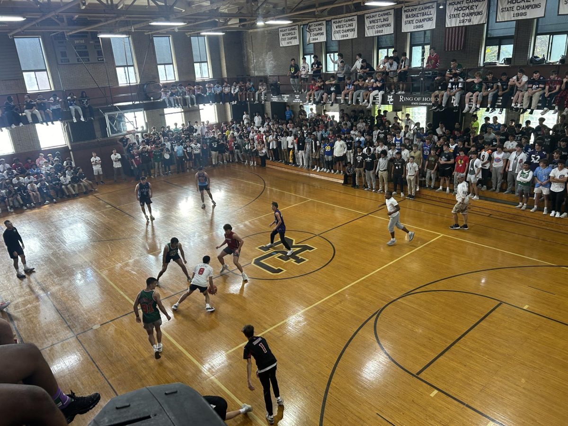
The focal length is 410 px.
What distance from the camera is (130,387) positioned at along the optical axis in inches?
282

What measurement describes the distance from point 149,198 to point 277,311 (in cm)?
773

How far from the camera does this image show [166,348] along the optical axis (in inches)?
321

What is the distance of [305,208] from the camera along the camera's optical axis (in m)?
15.8

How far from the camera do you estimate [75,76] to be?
2309cm

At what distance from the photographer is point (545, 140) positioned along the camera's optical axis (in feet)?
44.6

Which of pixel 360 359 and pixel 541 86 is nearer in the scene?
pixel 360 359

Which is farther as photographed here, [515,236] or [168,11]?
[168,11]

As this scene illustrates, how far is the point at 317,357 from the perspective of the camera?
7.61 meters

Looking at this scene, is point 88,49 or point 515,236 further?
point 88,49

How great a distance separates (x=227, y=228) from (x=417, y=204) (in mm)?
8397

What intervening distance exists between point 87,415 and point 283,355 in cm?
343

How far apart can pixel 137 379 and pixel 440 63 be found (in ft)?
60.9

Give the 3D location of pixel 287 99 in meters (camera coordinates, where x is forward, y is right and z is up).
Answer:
(22.69, 0.20, 6.35)

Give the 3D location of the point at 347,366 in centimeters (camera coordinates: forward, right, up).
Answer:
(730, 114, -277)

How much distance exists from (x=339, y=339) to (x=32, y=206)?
16578 mm

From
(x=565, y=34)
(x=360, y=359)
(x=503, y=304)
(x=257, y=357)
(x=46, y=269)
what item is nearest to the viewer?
(x=257, y=357)

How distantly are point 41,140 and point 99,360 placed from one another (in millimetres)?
19148

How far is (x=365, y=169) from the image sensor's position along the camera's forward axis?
1705 cm

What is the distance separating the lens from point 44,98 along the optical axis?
72.7 feet

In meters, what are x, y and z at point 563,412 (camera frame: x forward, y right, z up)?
(6.05, 4.18, -2.97)

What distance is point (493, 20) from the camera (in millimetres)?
17203

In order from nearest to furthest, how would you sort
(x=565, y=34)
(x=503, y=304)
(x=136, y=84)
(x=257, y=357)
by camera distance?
(x=257, y=357), (x=503, y=304), (x=565, y=34), (x=136, y=84)
